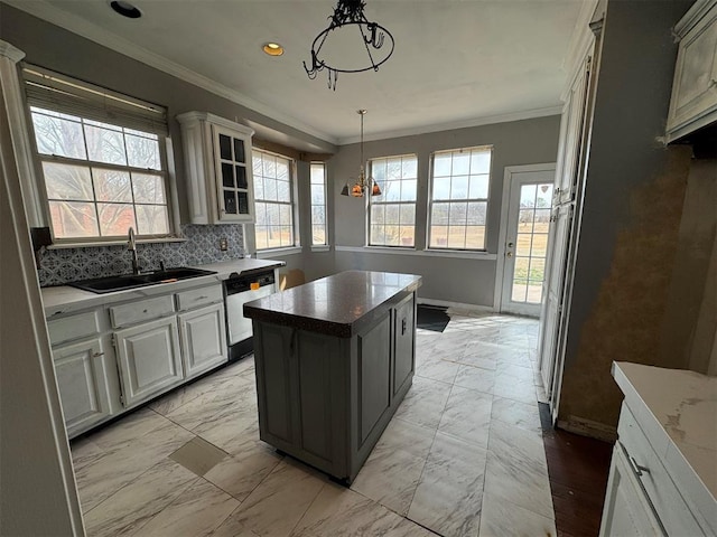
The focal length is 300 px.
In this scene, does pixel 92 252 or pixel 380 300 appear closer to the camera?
pixel 380 300

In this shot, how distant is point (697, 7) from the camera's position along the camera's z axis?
131 cm

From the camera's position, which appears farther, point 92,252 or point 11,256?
point 92,252

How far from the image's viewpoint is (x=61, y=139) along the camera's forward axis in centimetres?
215

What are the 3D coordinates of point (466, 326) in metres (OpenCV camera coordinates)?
(1.42, 0.76, 3.89)

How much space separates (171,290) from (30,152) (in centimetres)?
124

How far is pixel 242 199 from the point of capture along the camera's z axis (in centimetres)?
324

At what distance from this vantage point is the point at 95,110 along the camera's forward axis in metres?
2.28

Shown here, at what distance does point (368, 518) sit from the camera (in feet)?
4.68

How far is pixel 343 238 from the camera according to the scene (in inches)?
209

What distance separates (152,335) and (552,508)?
2661mm

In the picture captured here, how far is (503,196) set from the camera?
4.09 meters

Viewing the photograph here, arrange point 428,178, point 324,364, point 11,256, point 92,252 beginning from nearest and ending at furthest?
1. point 11,256
2. point 324,364
3. point 92,252
4. point 428,178

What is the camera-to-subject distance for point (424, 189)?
4.59 metres

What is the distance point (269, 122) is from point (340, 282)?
2.67 metres

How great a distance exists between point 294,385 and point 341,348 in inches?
16.1

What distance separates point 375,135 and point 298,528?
475 cm

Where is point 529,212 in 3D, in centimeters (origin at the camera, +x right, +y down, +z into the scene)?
(231, -76, 400)

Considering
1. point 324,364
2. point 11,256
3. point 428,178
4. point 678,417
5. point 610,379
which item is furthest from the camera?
point 428,178

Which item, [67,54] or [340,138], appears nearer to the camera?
[67,54]

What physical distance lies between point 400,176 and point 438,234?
1.13 metres

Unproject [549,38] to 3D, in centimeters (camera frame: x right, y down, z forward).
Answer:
(147, -178, 228)

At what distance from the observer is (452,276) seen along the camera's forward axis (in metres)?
4.61
